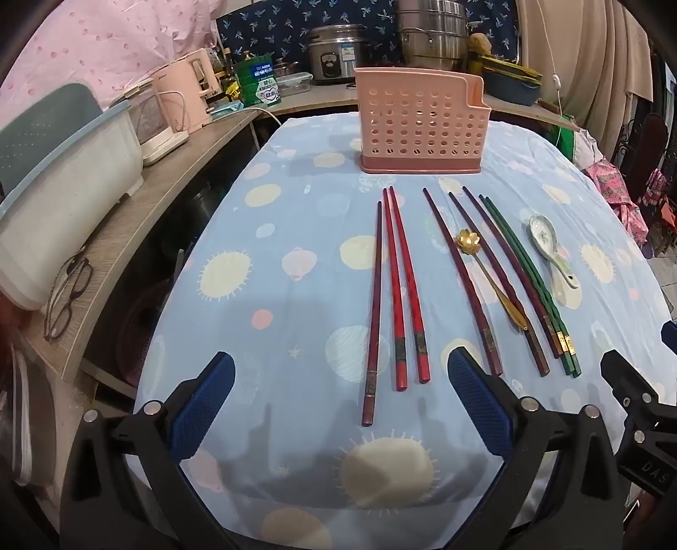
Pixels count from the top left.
Depth to the pink perforated utensil holder at x=419, y=122, please.
a) 11.1 inches
b) 5.6 inches
a) 11.1 inches
Depth to point x=323, y=446, please.
a) 2.7 inches
b) 26.9 inches
c) 12.5 inches
d) 5.8 inches
d) 5.8 inches
Depth to point x=466, y=454, please.
a) 3.0 inches
b) 5.0 inches
c) 8.5 inches
d) 14.4 inches
b) 5.0 inches
Depth to the pink kettle at x=182, y=101, please.
a) 4.1 inches
b) 19.6 inches
c) 11.6 inches
d) 6.9 inches
b) 19.6 inches
Depth to point x=223, y=338, please.
a) 16.9 inches
b) 8.2 inches
b) 8.2 inches
